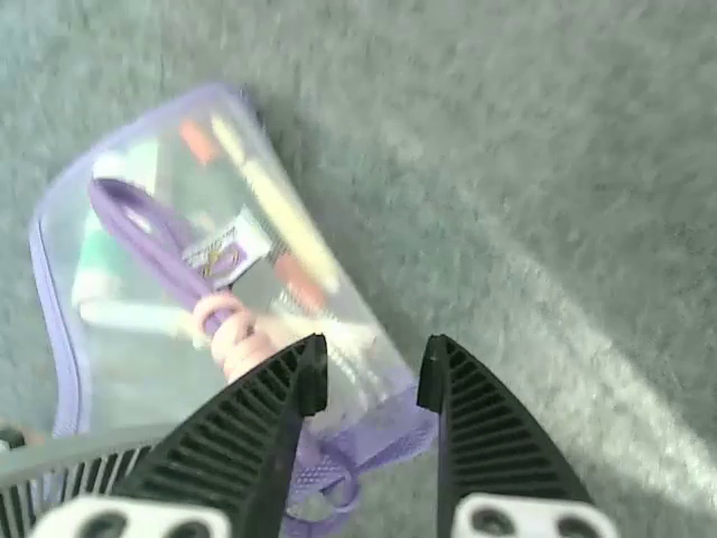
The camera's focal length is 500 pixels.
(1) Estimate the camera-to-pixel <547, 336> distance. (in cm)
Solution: 27.5
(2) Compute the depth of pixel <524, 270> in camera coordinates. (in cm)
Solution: 27.4
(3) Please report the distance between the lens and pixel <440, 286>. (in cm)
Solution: 27.5
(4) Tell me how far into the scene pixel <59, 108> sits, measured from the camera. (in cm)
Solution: 27.9
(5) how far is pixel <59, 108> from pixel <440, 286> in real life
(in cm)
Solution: 23.1
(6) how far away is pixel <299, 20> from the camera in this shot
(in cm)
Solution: 27.4
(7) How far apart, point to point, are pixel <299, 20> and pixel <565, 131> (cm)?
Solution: 15.5
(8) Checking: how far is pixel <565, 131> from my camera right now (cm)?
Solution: 27.1
